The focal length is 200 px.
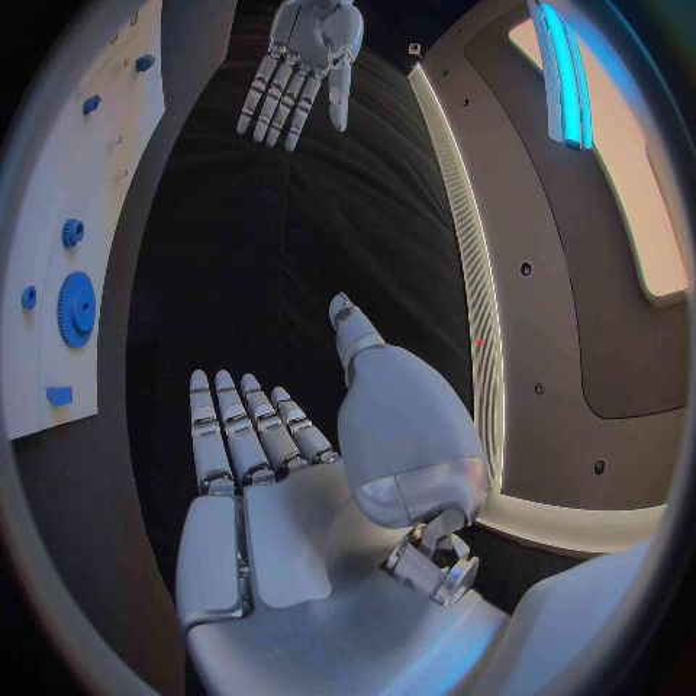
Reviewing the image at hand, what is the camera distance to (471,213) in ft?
3.627

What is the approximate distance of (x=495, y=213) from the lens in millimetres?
963

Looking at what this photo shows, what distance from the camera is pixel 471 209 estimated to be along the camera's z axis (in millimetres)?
1107
